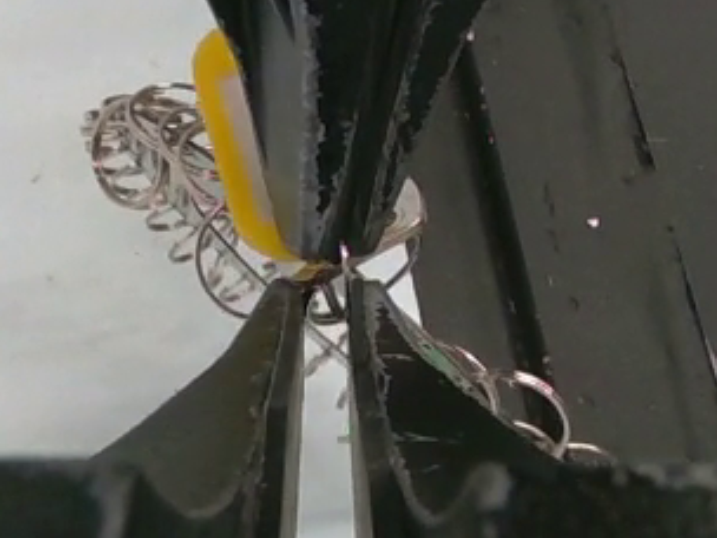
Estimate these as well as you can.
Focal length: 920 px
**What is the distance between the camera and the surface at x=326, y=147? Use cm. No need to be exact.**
11

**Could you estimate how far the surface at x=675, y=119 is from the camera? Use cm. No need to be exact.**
37

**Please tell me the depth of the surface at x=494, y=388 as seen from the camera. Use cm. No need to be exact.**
35

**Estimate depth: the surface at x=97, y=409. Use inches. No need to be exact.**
13

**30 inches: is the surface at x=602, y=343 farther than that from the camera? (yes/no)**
no

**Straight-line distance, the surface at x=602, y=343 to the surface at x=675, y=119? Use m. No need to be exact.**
0.10

